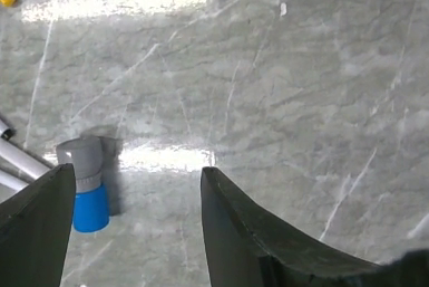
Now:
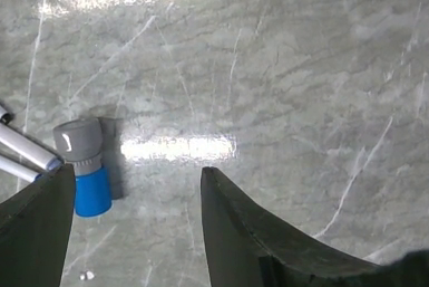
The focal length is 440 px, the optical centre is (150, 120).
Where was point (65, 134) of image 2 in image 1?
[67, 152]
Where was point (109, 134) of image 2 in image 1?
[109, 153]
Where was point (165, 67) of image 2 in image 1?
[166, 92]
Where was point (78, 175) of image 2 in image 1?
[78, 192]
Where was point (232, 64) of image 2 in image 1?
[230, 92]
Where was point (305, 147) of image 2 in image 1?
[296, 173]
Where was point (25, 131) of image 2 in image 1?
[25, 146]
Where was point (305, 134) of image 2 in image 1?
[296, 160]
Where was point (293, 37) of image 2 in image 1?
[288, 70]
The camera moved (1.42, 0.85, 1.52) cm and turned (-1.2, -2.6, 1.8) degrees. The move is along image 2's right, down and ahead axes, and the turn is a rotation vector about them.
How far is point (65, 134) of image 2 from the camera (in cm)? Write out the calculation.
Match in image 1: (67, 152)
Lens distortion: small
Corrected for the turn = (67, 152) rotated by (1.2, 2.6, -1.8) degrees = (89, 145)
Disparity in x = 89 − 65 = 24 px
Pixels from centre = 89 − 150 = -61 px
Depth = (focal length × move right − pixels from centre × move ahead) / disparity = (440 × 1.42 − (-61) × 1.52) / 24 = (624.8 − (-92.72)) / 24 = 717.52 / 24 = 29.9 cm
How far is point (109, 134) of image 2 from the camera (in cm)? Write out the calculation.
Match in image 1: (109, 153)
Lens distortion: small
Corrected for the turn = (109, 153) rotated by (1.2, 2.6, -1.8) degrees = (130, 145)
Disparity in x = 130 − 109 = 21 px
Pixels from centre = 130 − 150 = -20 px
Depth = (focal length × move right − pixels from centre × move ahead) / disparity = (440 × 1.42 − (-20) × 1.52) / 21 = (624.8 − (-30.4)) / 21 = 655.2 / 21 = 31.2 cm
